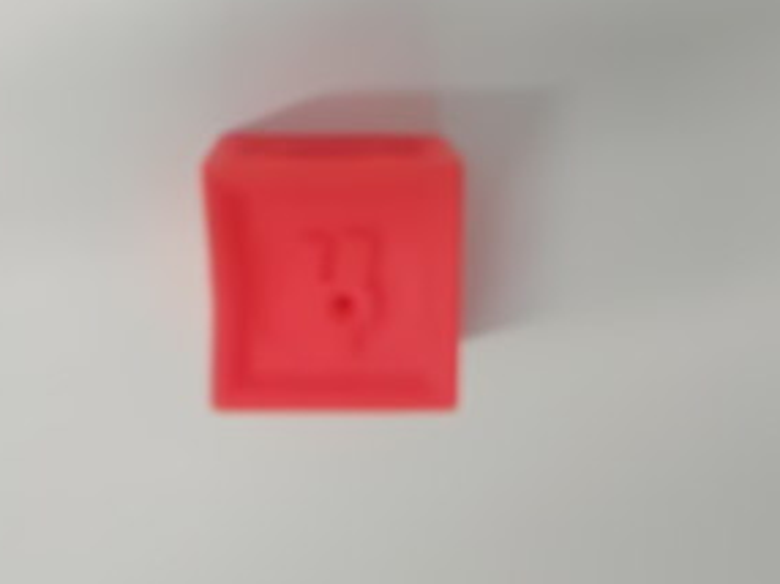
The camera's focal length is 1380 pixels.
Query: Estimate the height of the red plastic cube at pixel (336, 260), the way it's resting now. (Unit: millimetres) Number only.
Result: 52
